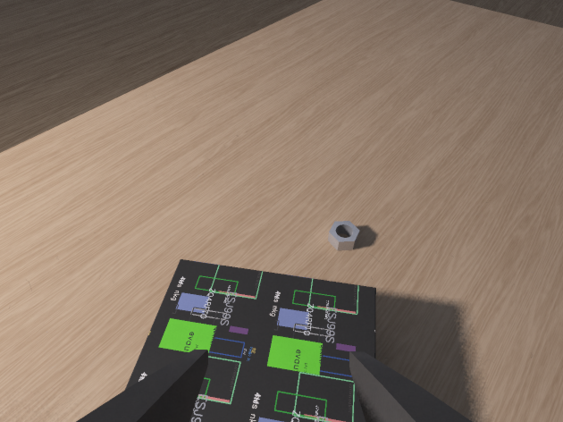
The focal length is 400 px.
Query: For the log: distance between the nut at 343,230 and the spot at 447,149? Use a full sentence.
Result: As the crow flies, the nut at 343,230 to the spot at 447,149 is 198 millimeters.
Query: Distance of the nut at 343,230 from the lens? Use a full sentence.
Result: From where the picture was taken, the nut at 343,230 is about 390 millimeters away.
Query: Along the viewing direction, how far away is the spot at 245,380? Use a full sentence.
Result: By my estimate, the spot at 245,380 is 243 millimeters from the camera.
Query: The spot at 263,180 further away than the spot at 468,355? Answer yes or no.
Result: yes
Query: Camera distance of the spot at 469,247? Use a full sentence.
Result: From where the picture was taken, the spot at 469,247 is about 384 millimeters away.
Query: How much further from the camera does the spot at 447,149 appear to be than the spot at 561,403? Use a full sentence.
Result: Taking the spot at 561,403 as the reference, the spot at 447,149 is farther away by 203 millimeters.
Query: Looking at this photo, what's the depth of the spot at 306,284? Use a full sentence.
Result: The spot at 306,284 lies at roughly 290 millimeters from the camera.
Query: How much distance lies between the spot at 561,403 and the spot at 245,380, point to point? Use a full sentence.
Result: From the spot at 561,403 to the spot at 245,380 it is 231 millimeters.
